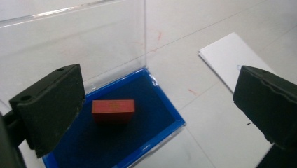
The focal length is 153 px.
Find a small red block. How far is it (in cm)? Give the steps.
Pixel: (113, 110)
Opposite edges: (91, 111), (134, 111)
Size in the image = 134 - 91 = 43 px
Actual size: about 3.4 cm
Distance = focal length * actual size / size in the image = 153 * 3.4 / 43 = 12.1 cm
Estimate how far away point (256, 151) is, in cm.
19.2
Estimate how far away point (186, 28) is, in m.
0.266
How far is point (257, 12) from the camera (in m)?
0.343
